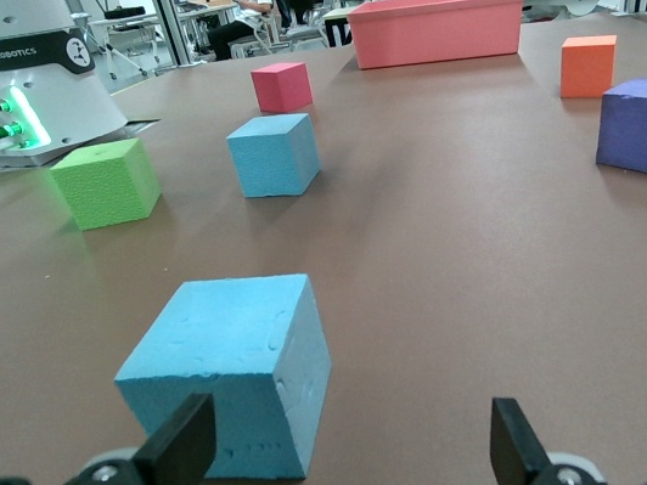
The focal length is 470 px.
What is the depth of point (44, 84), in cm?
62.6
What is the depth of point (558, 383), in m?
0.22
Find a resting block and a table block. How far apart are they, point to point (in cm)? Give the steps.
Resting block: at (241, 339), depth: about 17.6 cm
Table block: at (281, 84), depth: about 69.8 cm
Difference in the image plane: about 28.3 cm
Depth difference = 69.8 - 17.6 = 52.2 cm
Straight-line distance = sqrt(difference in the image plane^2 + depth difference^2) = sqrt(28.3^2 + 52.2^2) = 59.4 cm
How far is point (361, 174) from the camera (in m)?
0.47
